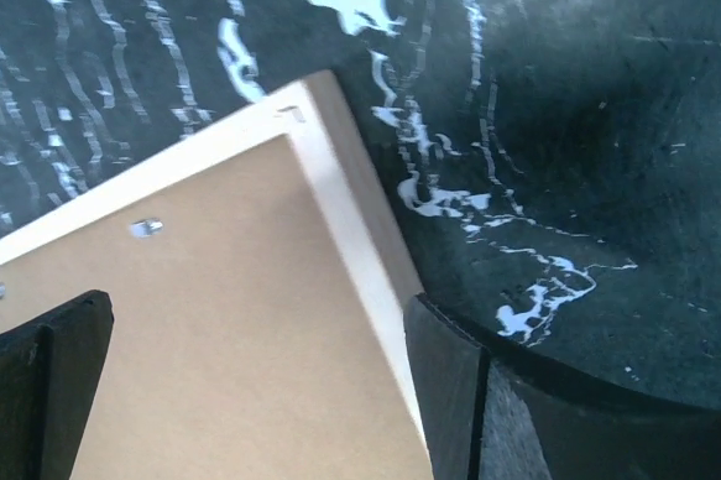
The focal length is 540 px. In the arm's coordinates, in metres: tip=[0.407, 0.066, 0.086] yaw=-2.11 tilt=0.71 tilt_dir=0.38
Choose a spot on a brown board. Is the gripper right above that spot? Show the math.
Brown board: pixel (254, 433)
Spot straight below the gripper: (357, 224)
Offset right in the image ≈ -0.061 m
Offset up in the image ≈ -0.151 m
Image right, in the arm's axes = (cos(yaw), sin(yaw)) = (cos(-2.11), sin(-2.11)) = (-0.513, -0.858)
Image up, in the arm's axes = (-sin(yaw), cos(yaw)) = (0.858, -0.513)
Move = offset right * image right + offset up * image up = -0.061 * (-0.513, -0.858) + (-0.151) * (0.858, -0.513) = (-0.098, 0.130) m
Goal = tip + move = (0.407, 0.066) + (-0.098, 0.130) = (0.309, 0.196) m
Length of the move = sqrt((-0.098)^2 + 0.130^2) = 0.163 m
Lined up (within 0.02 m)? 0.163 >= 0.02, so no
